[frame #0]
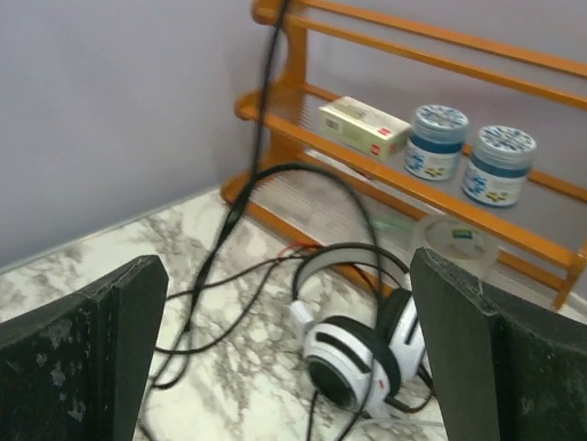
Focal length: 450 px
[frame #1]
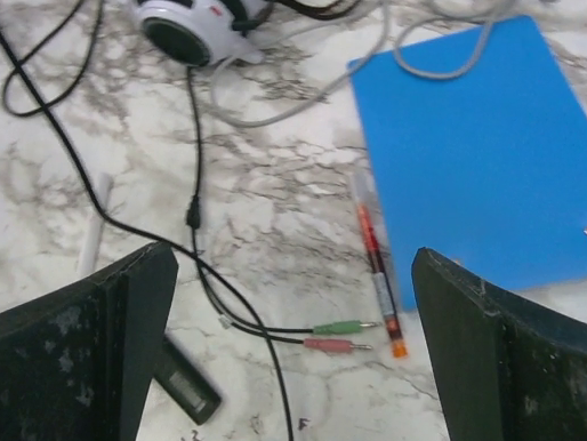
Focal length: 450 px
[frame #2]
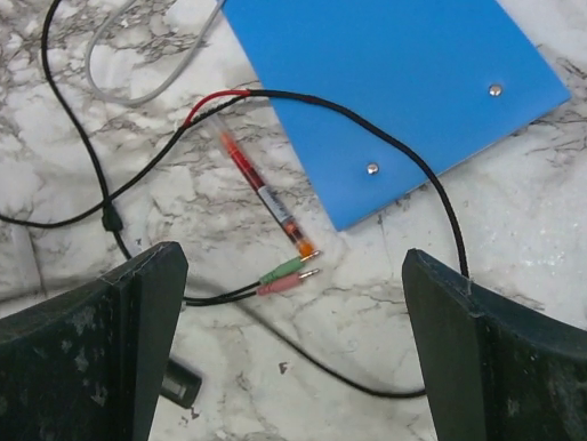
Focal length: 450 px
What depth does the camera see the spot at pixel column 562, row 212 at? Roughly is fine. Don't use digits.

Ten inches.

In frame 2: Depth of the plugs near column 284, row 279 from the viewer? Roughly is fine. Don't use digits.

Twelve inches.

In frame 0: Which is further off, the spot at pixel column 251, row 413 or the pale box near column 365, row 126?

The pale box near column 365, row 126.

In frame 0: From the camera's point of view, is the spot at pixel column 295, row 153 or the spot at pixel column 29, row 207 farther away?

The spot at pixel column 295, row 153.

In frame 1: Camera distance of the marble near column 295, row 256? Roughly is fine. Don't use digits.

Fourteen inches.

